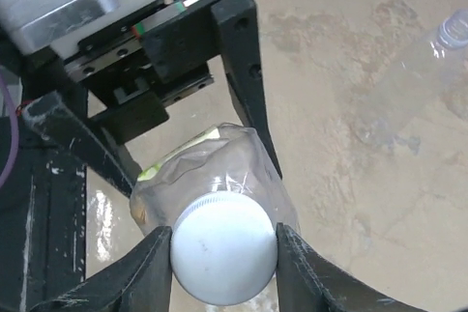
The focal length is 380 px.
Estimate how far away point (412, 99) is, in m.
0.44
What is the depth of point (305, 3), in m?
0.62
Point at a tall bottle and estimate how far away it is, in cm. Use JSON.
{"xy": [427, 66], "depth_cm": 39.6}
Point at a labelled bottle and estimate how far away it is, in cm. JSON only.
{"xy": [225, 229], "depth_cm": 13.4}
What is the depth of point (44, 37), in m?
0.14
